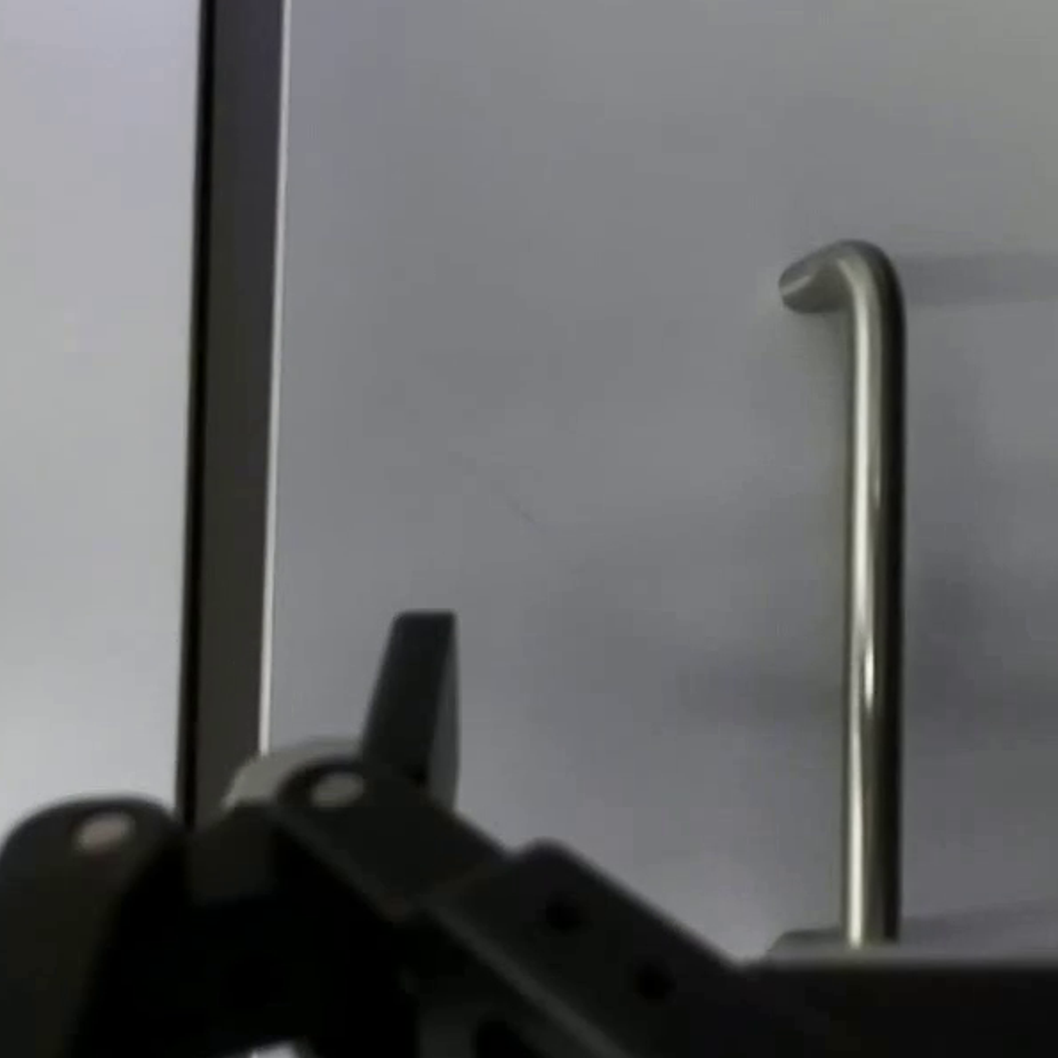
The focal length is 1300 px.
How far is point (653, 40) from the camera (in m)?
0.195
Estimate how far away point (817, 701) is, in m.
0.195
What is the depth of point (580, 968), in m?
0.086
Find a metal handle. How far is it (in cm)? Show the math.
Position in the image: (836, 280)
Opposite edges: (835, 244), (900, 917)
Apparent span = √((900 - 835)² + (917 - 244)²) = 676 px
Actual span ≈ 8.9 cm
Distance from the camera = focal length · actual span / apparent span = 1300 · 8.9 / 676 = 17.1 cm
